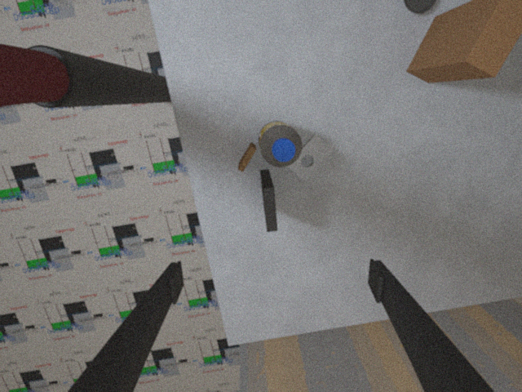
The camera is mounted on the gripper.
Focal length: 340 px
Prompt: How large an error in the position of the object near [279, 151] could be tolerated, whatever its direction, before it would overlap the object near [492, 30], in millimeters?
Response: 202 millimeters

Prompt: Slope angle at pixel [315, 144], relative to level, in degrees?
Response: 0°

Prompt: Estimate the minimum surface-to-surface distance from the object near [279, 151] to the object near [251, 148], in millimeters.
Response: 5 millimeters

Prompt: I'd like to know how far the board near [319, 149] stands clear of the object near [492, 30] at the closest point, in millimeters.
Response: 168 millimeters

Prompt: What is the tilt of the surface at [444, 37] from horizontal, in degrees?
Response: 90°

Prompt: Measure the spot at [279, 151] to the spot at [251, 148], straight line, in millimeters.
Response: 77 millimeters

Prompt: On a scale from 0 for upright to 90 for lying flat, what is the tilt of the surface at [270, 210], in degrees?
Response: 90°

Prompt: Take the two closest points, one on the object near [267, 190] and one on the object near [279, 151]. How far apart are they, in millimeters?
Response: 22 millimeters

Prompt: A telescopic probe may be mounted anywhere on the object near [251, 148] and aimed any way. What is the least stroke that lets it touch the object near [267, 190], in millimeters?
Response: 28 millimeters

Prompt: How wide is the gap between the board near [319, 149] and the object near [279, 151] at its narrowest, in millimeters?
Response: 11 millimeters

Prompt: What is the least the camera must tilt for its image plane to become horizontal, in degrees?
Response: 16°

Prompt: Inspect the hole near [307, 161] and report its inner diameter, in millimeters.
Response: 21 millimeters

